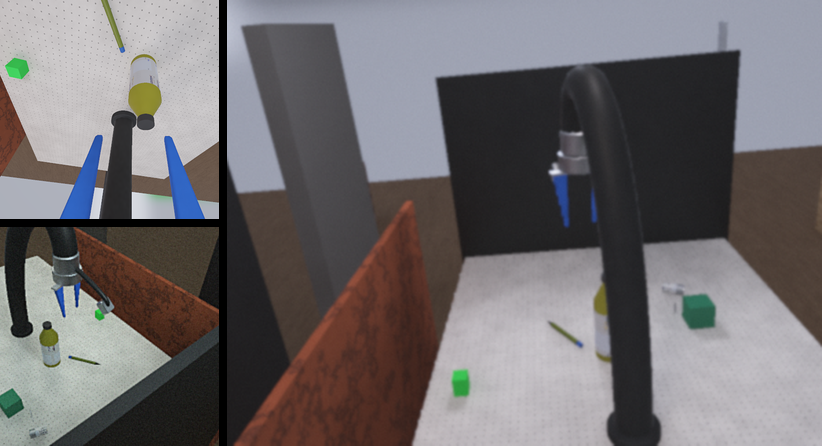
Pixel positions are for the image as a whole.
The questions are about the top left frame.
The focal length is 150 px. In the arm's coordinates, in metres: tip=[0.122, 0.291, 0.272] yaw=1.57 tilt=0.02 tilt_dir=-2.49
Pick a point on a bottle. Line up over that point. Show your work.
Bottle: at (144, 90)
Spot straight below the gripper: (136, 28)
Offset right in the image ≈ 0.017 m
Offset up in the image ≈ -0.059 m
Image right, in the arm's axes = (cos(yaw), sin(yaw)) = (cos(1.57), sin(1.57)) = (0.001, 1.000)
Image up, in the arm's axes = (-sin(yaw), cos(yaw)) = (-1.000, 0.001)
Move = offset right · image right + offset up · image up = 0.017 · (0.001, 1.000) + (-0.059) · (-1.000, 0.001) = (0.059, 0.017) m
Goal = tip + move = (0.122, 0.291) + (0.059, 0.017) = (0.181, 0.308) m
Length of the move = √(0.059² + 0.017²) = 0.061 m
Lined up before moving (within 0.02 m)? 0.061 ≥ 0.02, so no
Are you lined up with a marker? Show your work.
Marker: at (113, 25)
Spot straight below the gripper: (136, 28)
Offset right in the image ≈ -0.046 m
Offset up in the image ≈ 0.009 m
Image right, in the arm's axes = (cos(yaw), sin(yaw)) = (cos(1.57), sin(1.57)) = (0.001, 1.000)
Image up, in the arm's axes = (-sin(yaw), cos(yaw)) = (-1.000, 0.001)
Move = offset right · image right + offset up · image up = -0.046 · (0.001, 1.000) + 0.009 · (-1.000, 0.001) = (-0.009, -0.046) m
Goal = tip + move = (0.122, 0.291) + (-0.009, -0.046) = (0.113, 0.245) m
Length of the move = √((-0.009)² + (-0.046)²) = 0.047 m
Lined up (within 0.02 m)? 0.047 ≥ 0.02, so no
